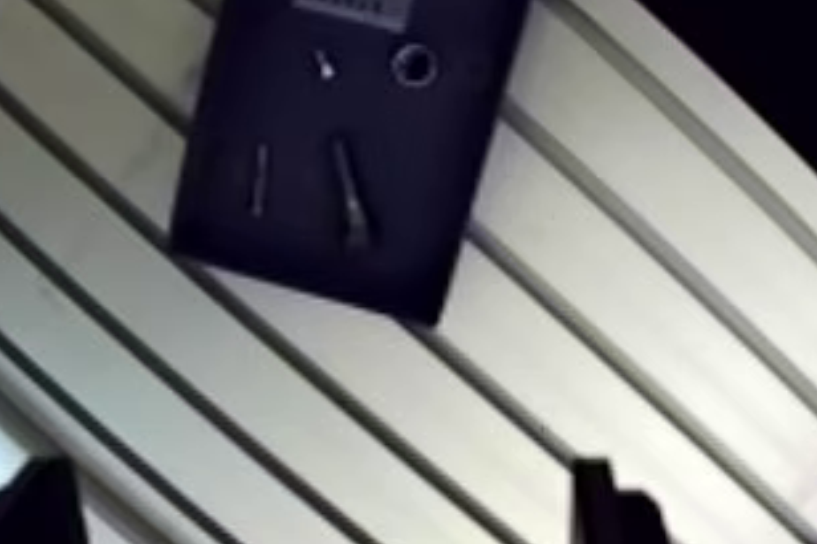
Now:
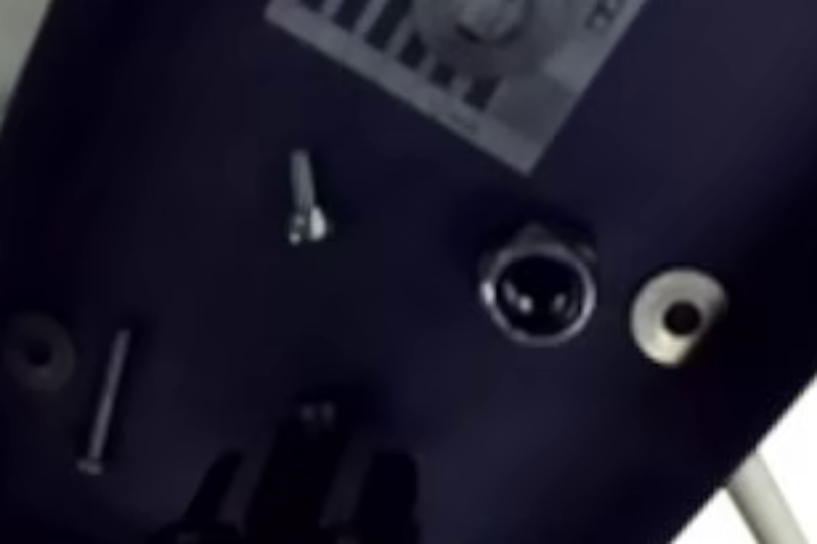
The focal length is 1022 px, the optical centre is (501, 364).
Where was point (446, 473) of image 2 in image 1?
[409, 165]
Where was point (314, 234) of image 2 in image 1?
[328, 75]
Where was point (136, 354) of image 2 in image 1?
[270, 156]
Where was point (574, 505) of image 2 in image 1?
[464, 160]
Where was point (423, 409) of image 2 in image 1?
[391, 139]
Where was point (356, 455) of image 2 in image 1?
[370, 168]
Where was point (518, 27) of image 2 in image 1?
out of view
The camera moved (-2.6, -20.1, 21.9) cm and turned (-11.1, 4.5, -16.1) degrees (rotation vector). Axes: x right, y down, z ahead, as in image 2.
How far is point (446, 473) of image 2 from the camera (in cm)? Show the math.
Match in image 1: (409, 165)
Lens distortion: small
Without the rotation = (409, 165) rotated by (11.1, -4.5, 16.1) degrees = (412, -83)
Disparity in y = -83 - 473 = -556 px
Pixels from centre = -83 - 364 = -447 px
Depth = (focal length * move down - pixels from centre * move ahead) / disparity = (1022 * (-20.1) - (-447) * 21.9) / (-556) = (-20542.2 - (-9789.3)) / (-556) = -10752.9 / (-556) = 19.3 cm
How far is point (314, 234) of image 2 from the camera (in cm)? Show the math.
Match in image 1: (328, 75)
Lens distortion: too large to triangulate
Depth ≈ 16.2 cm
